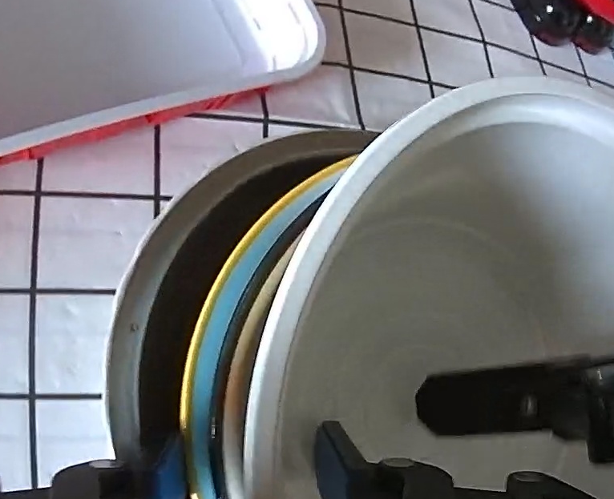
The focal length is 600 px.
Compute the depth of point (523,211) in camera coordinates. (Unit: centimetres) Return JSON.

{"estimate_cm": 15.1}

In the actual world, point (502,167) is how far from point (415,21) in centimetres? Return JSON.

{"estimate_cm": 21.8}

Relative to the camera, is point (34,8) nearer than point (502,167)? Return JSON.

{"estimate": false}

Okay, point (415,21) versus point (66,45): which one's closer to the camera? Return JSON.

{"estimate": "point (66,45)"}

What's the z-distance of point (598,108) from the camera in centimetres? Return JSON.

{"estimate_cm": 12.5}

